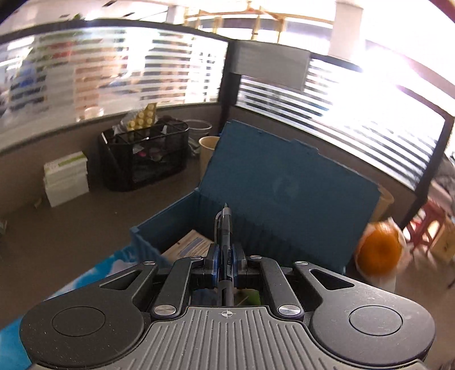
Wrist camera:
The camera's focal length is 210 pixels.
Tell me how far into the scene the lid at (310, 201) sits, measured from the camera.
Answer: About 218 mm
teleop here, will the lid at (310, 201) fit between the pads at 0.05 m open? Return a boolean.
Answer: False
